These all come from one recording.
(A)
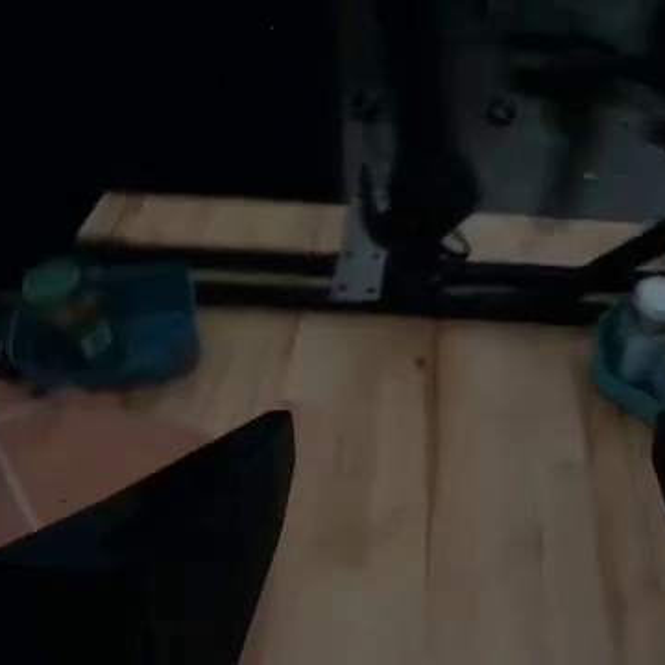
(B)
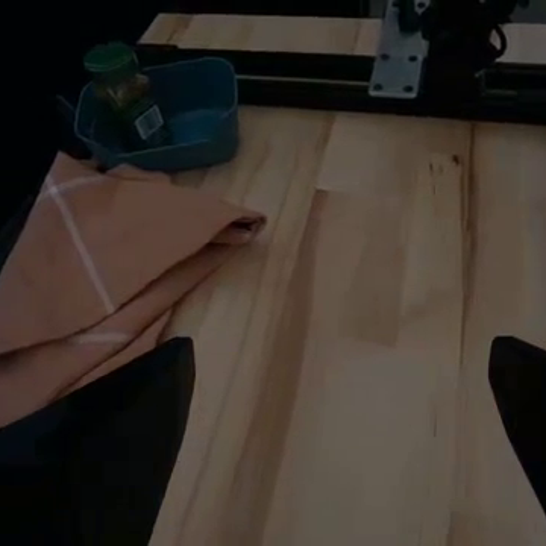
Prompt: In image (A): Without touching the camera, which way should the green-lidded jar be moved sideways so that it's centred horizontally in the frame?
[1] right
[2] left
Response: 1

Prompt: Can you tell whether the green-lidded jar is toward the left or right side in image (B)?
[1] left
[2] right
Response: 1

